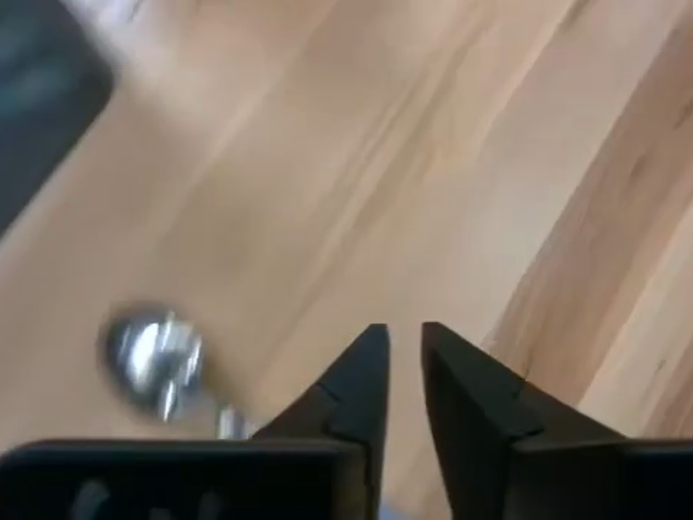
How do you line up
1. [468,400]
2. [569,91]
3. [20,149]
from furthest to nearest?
[569,91] → [20,149] → [468,400]

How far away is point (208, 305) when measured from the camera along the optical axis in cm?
19.1

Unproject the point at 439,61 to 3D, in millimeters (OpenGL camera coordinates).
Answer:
(42, 89, -208)

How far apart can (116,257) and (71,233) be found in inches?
0.88

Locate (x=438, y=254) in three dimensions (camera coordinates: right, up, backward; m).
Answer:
(0.038, 0.002, -0.192)

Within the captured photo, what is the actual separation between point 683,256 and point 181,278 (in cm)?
20.8

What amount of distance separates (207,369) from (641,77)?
0.742 feet

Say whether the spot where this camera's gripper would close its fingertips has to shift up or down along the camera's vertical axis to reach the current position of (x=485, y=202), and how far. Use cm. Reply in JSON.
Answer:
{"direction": "up", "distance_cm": 4.4}

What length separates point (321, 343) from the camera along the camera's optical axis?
186 mm

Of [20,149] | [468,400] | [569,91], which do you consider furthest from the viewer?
[569,91]

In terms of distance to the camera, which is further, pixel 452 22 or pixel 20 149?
pixel 452 22

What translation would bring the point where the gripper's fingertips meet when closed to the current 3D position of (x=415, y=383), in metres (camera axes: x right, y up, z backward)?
(0.012, -0.028, -0.073)

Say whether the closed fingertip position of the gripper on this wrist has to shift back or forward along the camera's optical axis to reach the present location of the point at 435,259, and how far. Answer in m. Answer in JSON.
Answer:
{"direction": "forward", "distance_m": 0.083}

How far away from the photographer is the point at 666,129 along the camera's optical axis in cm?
19.9

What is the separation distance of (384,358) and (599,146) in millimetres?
168

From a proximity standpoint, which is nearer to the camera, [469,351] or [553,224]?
[469,351]

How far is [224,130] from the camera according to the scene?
0.205m

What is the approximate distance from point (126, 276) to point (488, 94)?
173 millimetres

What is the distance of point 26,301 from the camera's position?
19.3cm

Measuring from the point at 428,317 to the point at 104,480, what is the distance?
160 mm

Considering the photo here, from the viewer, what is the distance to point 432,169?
0.652ft

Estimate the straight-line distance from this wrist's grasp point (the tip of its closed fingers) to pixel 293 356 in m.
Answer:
0.087

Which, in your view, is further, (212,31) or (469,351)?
(212,31)

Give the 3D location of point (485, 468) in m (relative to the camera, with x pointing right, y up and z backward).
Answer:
(0.020, -0.030, -0.067)

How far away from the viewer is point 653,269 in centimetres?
18.7

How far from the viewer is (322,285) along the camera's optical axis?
0.191m

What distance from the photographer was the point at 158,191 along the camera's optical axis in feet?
0.658
